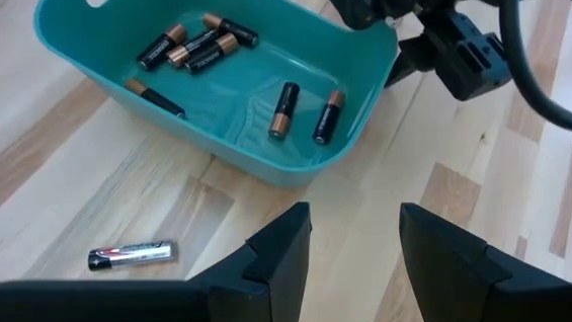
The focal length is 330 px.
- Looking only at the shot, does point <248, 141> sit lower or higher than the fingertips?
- In the shot, point <248, 141> appears higher than the fingertips.
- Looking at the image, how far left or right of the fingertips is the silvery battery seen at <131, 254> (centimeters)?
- Seen from the wrist camera, the silvery battery seen at <131, 254> is offset from the fingertips by 13.9 cm left.
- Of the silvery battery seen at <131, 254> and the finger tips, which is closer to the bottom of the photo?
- The silvery battery seen at <131, 254> is closer to the bottom edge than the finger tips.
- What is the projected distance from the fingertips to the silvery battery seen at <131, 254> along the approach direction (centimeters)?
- The gripper's remaining advance to be level with the silvery battery seen at <131, 254> is 8.4 cm.
